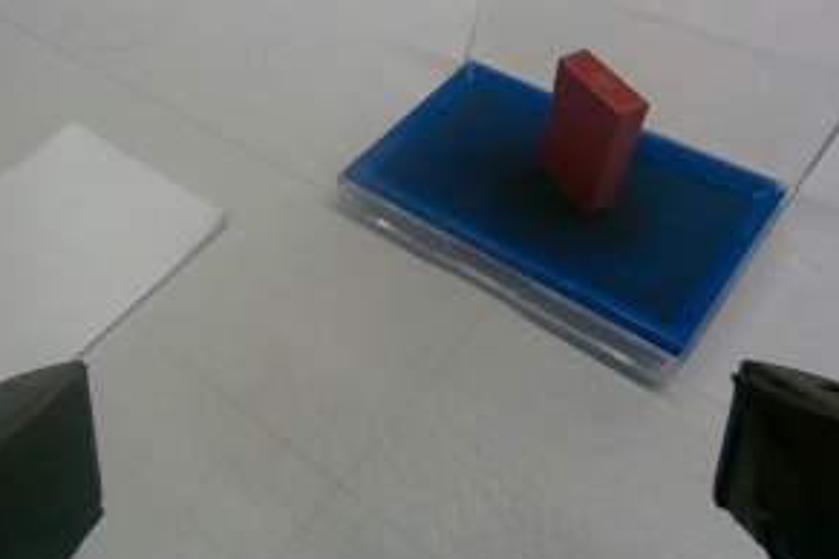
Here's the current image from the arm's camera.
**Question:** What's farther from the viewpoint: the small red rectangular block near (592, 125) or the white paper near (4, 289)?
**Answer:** the white paper

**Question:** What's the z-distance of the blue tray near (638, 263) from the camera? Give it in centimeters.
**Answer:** approx. 20.5 centimeters

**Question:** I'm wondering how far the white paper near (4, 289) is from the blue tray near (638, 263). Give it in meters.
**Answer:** approx. 0.232 meters

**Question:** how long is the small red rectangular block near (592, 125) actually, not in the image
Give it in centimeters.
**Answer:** approx. 4.3 centimeters

